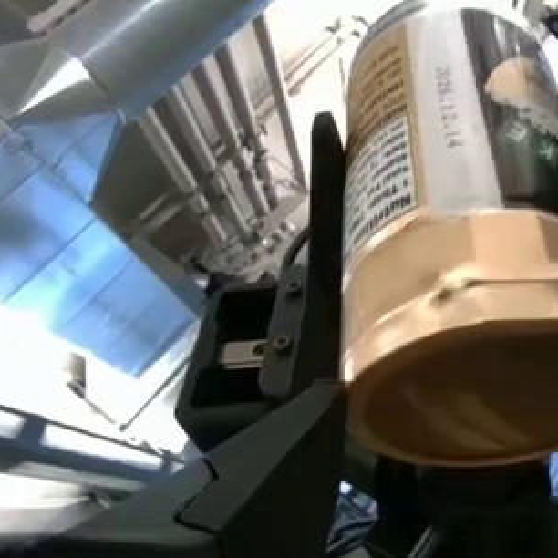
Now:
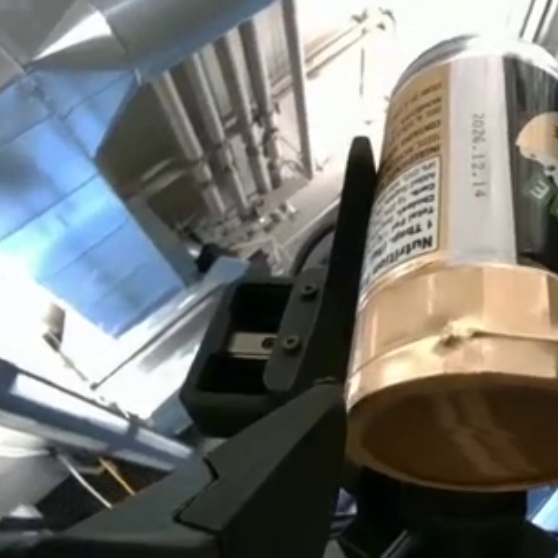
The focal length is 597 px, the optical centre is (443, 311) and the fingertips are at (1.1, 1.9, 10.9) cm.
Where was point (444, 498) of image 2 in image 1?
[462, 486]
